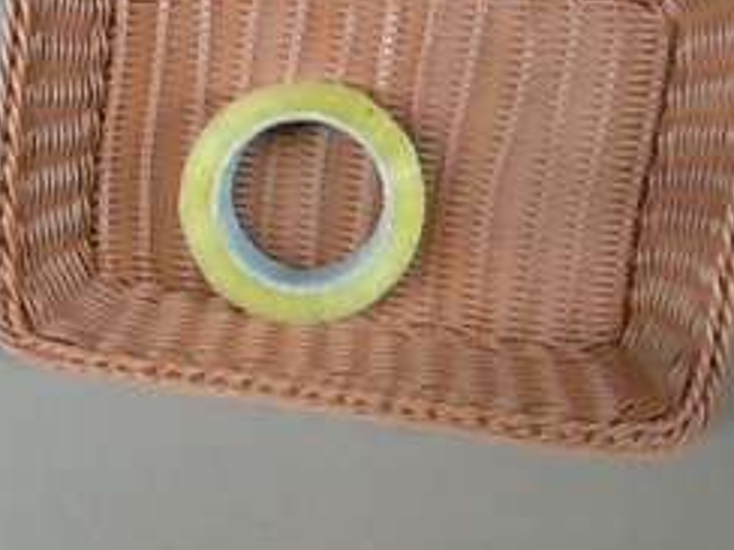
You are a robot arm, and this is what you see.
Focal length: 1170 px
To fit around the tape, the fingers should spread 11.7 cm.
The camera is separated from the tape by 56.8 cm.
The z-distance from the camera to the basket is 57.0 cm.
